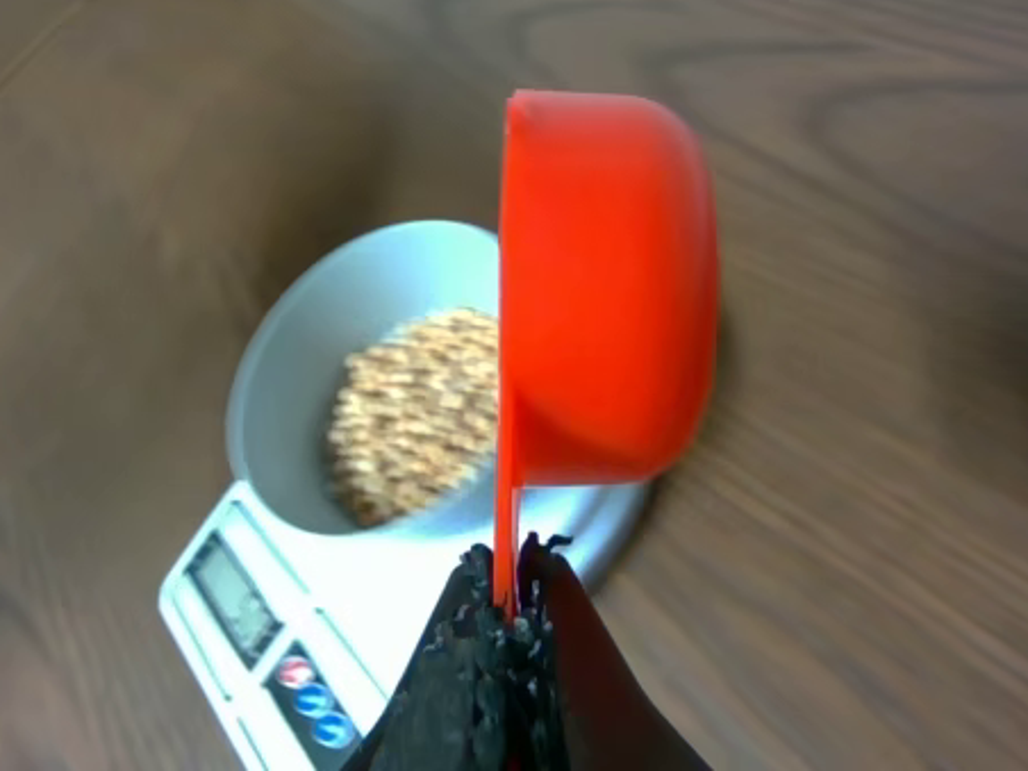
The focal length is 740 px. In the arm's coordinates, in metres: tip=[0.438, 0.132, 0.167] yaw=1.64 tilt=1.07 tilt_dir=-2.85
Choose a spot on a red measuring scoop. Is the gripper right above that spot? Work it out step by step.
Red measuring scoop: pixel (606, 235)
Spot straight below the gripper: (706, 765)
Offset right in the image ≈ 0.024 m (measured parallel to the ground, though from here the point appears left of the landing spot)
Offset up in the image ≈ 0.043 m
Image right, in the arm's axes = (cos(yaw), sin(yaw)) = (cos(1.64), sin(1.64)) = (-0.069, 0.998)
Image up, in the arm's axes = (-sin(yaw), cos(yaw)) = (-0.998, -0.069)
Move = offset right × image right + offset up × image up = 0.024 × (-0.069, 0.998) + 0.043 × (-0.998, -0.069) = (-0.045, 0.021) m
New position = tip + move = (0.438, 0.132) + (-0.045, 0.021) = (0.393, 0.153) m
Length of the move = √((-0.045)² + 0.021²) = 0.050 m
Lined up (within 0.02 m)? 0.050 ≥ 0.02, so no
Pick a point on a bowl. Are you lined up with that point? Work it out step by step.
Bowl: pixel (415, 269)
Spot straight below the gripper: (706, 765)
Offset right in the image ≈ -0.075 m
Offset up in the image ≈ 0.167 m
Image right, in the arm's axes = (cos(yaw), sin(yaw)) = (cos(1.64), sin(1.64)) = (-0.069, 0.998)
Image up, in the arm's axes = (-sin(yaw), cos(yaw)) = (-0.998, -0.069)
Move = offset right × image right + offset up × image up = -0.075 × (-0.069, 0.998) + 0.167 × (-0.998, -0.069) = (-0.161, -0.086) m
New position = tip + move = (0.438, 0.132) + (-0.161, -0.086) = (0.277, 0.046) m
Length of the move = √((-0.161)² + (-0.086)²) = 0.183 m
Lined up (within 0.02 m)? 0.183 ≥ 0.02, so no
